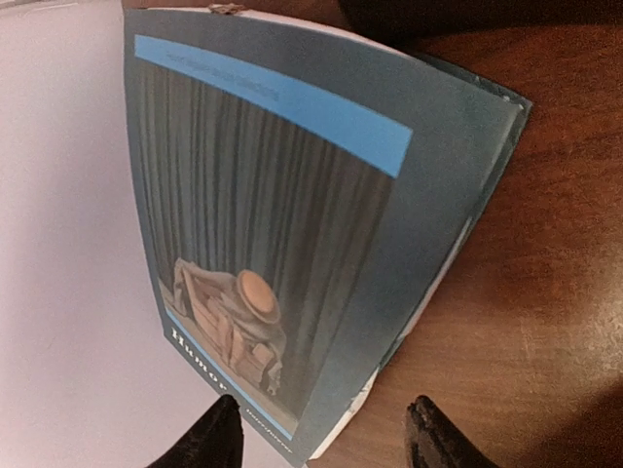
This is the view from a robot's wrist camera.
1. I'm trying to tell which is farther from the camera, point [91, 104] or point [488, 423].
point [91, 104]
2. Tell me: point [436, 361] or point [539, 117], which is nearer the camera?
point [539, 117]
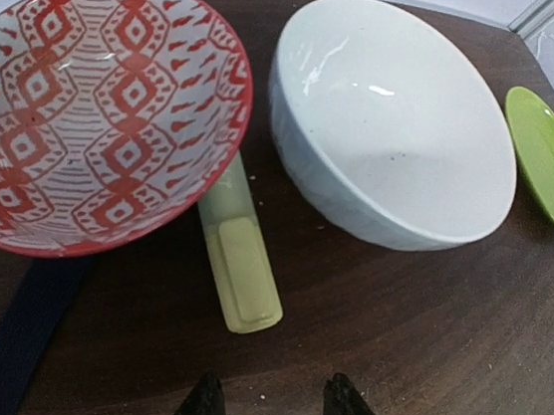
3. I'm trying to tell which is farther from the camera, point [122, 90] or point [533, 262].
point [533, 262]
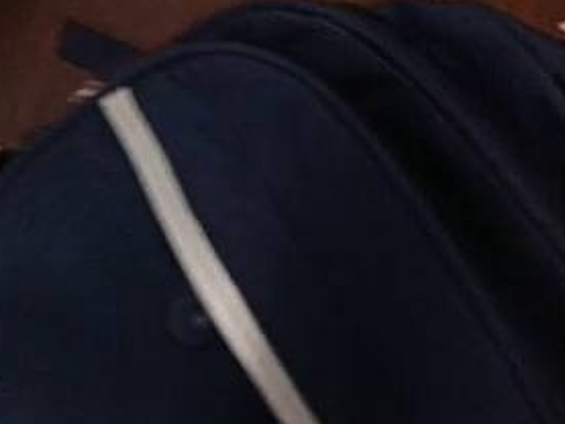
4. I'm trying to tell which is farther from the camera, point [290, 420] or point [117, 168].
point [117, 168]
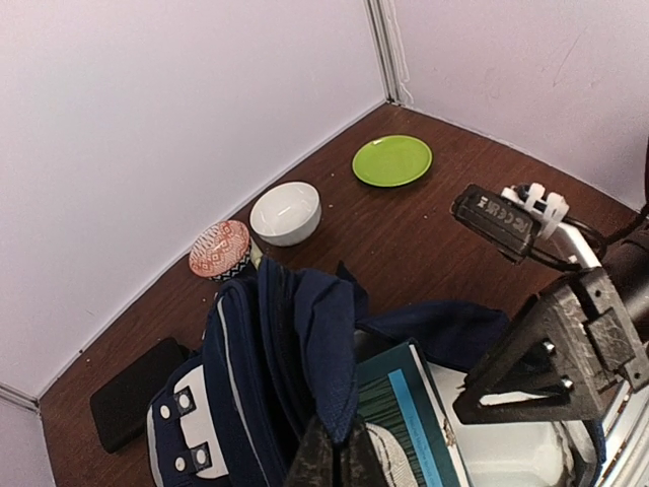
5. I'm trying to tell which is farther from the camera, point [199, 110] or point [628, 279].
point [199, 110]
